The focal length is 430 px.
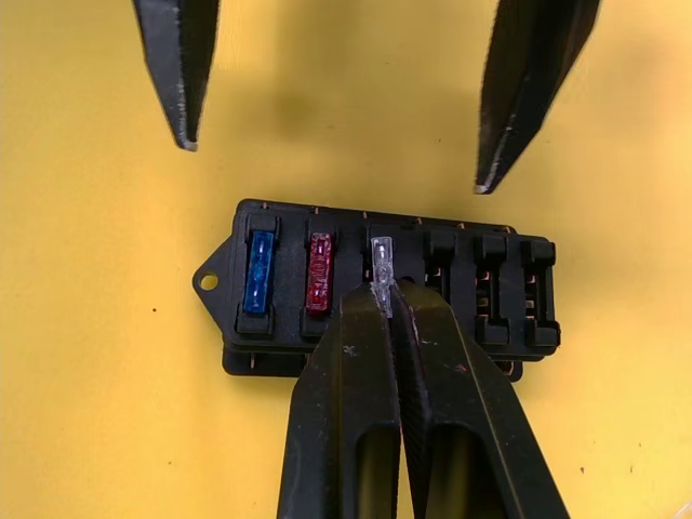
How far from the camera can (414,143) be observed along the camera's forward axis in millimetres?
153

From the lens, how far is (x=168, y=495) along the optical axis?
116mm

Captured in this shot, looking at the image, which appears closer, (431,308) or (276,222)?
(431,308)

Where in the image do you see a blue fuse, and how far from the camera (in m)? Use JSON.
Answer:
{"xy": [256, 273], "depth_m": 0.112}

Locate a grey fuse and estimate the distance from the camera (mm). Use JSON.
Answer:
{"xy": [381, 260], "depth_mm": 108}

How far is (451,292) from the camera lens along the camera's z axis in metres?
0.120

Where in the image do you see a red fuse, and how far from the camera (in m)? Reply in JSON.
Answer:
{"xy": [319, 273], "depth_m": 0.114}

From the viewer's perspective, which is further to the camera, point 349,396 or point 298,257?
point 298,257

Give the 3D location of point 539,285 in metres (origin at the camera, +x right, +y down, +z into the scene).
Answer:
(0.059, 0.008, 0.130)

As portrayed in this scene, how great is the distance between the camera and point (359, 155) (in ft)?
0.487

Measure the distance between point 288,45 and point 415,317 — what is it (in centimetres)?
11.9

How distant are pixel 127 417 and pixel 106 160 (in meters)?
0.076

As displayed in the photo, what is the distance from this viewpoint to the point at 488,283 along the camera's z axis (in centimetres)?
12.8

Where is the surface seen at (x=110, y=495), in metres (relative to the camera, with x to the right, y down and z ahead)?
(-0.062, 0.063, 0.113)

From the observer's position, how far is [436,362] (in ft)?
0.217

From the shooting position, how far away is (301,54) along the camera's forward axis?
0.151m

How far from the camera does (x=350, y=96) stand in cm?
15.2

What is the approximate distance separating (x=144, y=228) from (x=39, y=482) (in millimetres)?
72

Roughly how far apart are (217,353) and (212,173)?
0.184 feet

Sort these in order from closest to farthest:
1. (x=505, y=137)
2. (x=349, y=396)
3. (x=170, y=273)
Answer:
(x=349, y=396)
(x=505, y=137)
(x=170, y=273)
